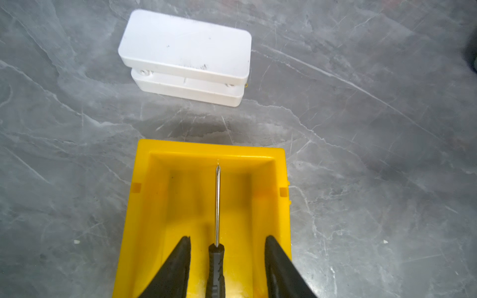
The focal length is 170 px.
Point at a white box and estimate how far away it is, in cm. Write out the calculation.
Position in the image: (185, 51)
Endpoints: (119, 45), (249, 71)
Apparent size = sqrt((249 - 119)**2 + (71 - 45)**2) = 133 px
Physical size ~ 14.2 cm
Distance = focal length * physical size / apparent size = 170 * 14.2 / 133 = 18.2 cm
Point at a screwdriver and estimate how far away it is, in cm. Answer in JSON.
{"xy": [217, 221], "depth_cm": 16.9}
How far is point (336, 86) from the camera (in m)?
0.27
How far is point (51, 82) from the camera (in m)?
0.21
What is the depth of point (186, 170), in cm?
19.2
